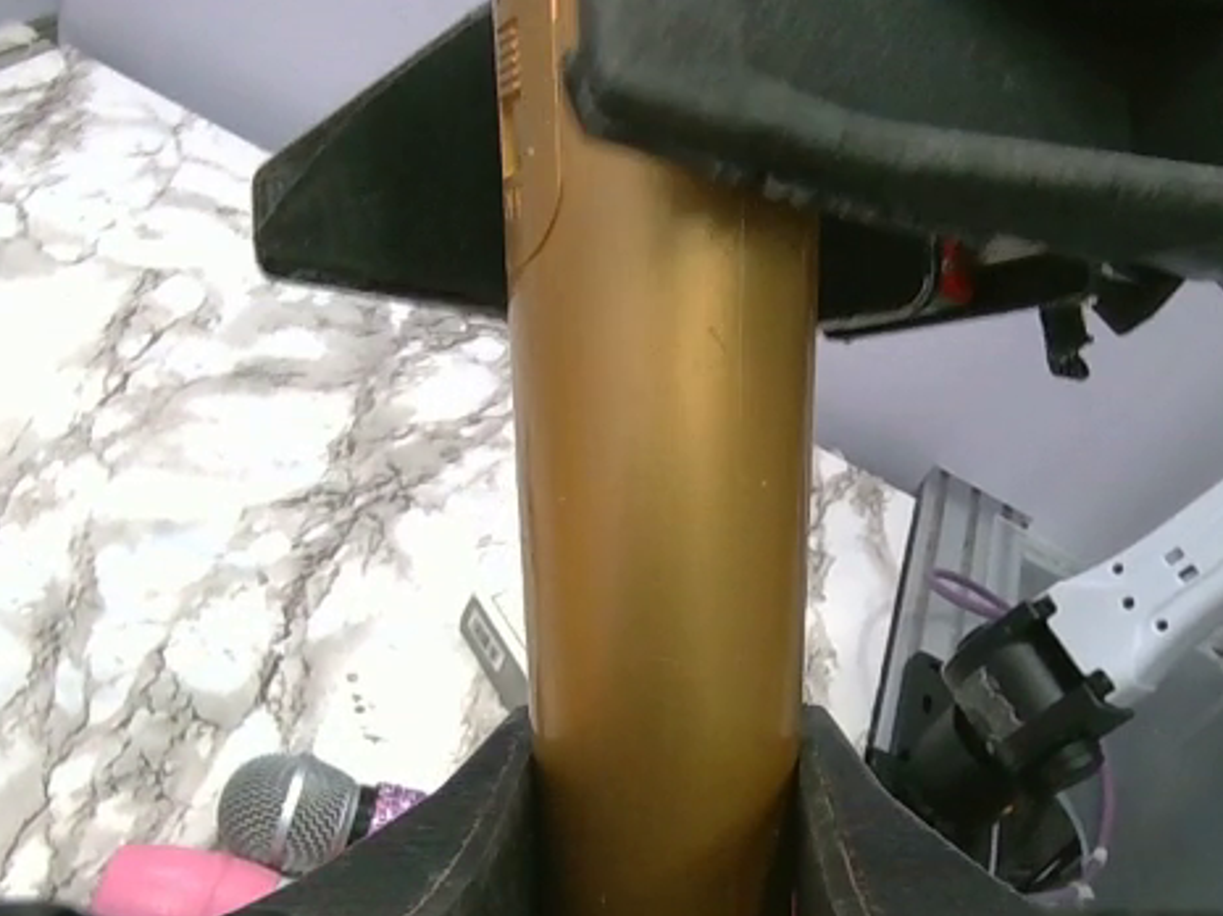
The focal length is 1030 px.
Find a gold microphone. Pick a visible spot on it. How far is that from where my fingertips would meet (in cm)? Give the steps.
Where the fingertips would meet: pixel (674, 730), depth ≈ 14.9 cm
Gold microphone: pixel (664, 290), depth ≈ 9.7 cm
Forward = object depth - fingertip depth = 9.7 - 14.9 = -5.2 cm
Right of the fingertips ≈ 0.1 cm
Down from the fingertips ≈ -4.8 cm
Distance = √(forward² + right² + down²) = √((-5.2)² + 0.1² + (-4.8)²) = 7.1 cm
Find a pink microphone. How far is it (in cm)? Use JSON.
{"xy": [161, 890], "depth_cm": 37.7}
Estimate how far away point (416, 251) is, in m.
0.125
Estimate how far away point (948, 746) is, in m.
0.578
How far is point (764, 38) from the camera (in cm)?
8.5
